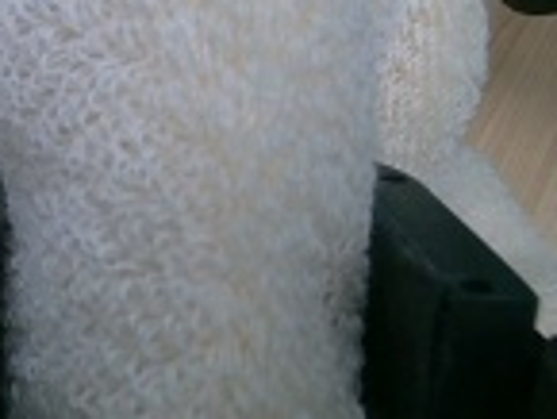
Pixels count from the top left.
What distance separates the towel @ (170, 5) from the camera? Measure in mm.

Somewhere near 88 mm.

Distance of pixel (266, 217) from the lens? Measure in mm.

86 mm from the camera.

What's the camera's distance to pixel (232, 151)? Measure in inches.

The camera is 3.4 in from pixel (232, 151).

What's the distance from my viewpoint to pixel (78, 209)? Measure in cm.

It's roughly 8.7 cm from the lens.

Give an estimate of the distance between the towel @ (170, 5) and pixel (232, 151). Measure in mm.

That's roughly 17 mm.

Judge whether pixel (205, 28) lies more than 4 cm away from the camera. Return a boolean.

true

